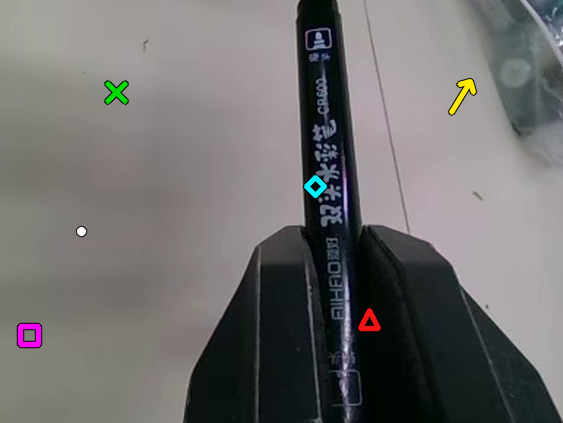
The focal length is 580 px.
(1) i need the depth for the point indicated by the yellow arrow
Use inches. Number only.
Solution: 16.3
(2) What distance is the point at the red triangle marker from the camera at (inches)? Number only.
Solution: 3.3
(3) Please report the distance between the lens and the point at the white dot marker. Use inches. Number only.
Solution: 7.1
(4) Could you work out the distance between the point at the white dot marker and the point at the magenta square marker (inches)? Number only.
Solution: 1.4
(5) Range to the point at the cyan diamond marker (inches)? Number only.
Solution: 3.8
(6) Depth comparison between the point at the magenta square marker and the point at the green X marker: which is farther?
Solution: point at the green X marker
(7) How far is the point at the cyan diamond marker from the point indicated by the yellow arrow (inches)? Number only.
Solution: 14.0
